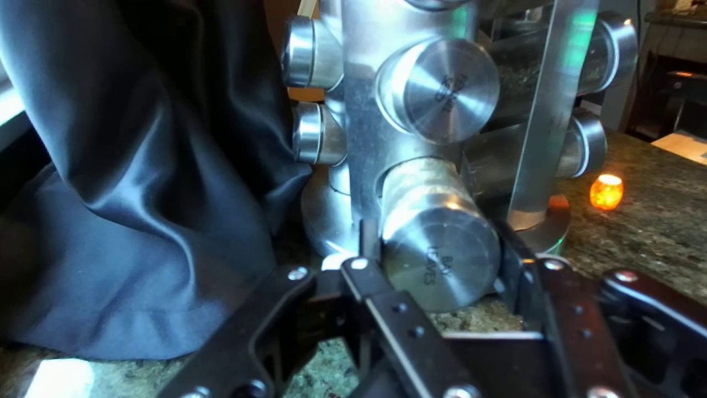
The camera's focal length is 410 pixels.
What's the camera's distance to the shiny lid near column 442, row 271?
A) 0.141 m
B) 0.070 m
A
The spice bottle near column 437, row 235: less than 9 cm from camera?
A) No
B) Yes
A
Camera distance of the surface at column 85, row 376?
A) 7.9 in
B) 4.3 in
A
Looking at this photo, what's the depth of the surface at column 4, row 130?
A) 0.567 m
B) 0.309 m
B
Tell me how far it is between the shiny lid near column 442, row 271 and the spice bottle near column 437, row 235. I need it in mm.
13 mm.
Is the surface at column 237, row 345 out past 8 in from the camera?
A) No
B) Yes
A
